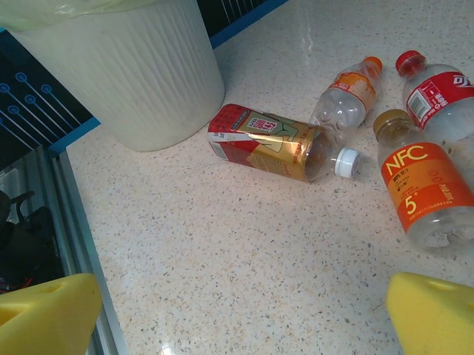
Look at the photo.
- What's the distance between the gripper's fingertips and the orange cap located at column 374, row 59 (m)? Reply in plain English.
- Straight-line range from the fingertips to the orange cap located at column 374, row 59: 0.40m.
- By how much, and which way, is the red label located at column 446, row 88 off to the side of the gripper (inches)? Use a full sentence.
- The left/right displacement of the red label located at column 446, row 88 relative to the tool tip is 8in right.
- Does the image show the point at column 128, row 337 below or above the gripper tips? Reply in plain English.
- In the image, the point at column 128, row 337 is below the gripper tips.
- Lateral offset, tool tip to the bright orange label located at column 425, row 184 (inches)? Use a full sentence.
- Seen from the wrist camera, the bright orange label located at column 425, row 184 is offset from the fingertips by 6in right.
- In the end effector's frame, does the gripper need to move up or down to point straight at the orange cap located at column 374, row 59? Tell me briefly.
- The gripper should go up.
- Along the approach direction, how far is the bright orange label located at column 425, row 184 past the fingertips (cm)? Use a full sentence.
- For the fingertips to be even with the bright orange label located at column 425, row 184, the arm must advance 14cm.
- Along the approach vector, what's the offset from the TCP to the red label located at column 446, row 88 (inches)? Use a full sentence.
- The along-axis distance from the fingertips to the red label located at column 446, row 88 works out to 9in.
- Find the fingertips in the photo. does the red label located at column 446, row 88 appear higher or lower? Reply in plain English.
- The red label located at column 446, row 88 is higher in the photo.
